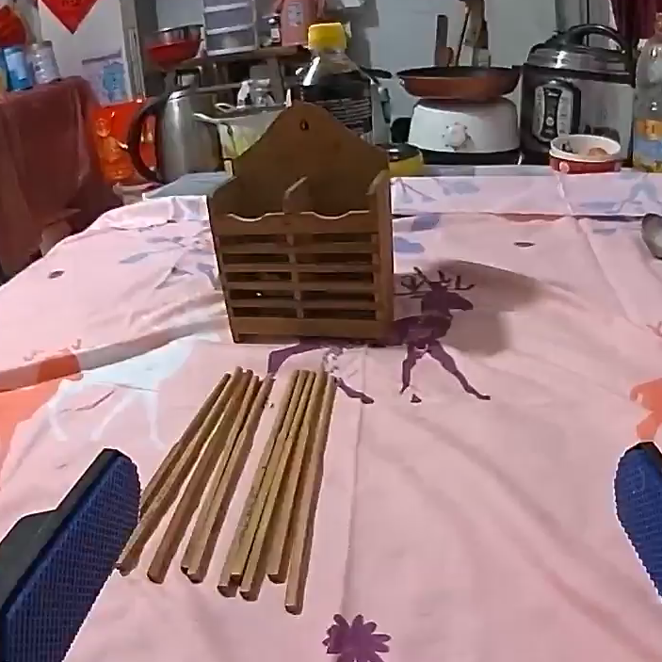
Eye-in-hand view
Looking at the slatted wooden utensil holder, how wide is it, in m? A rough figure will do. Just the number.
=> 0.15
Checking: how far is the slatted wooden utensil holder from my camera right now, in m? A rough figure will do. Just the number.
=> 0.46
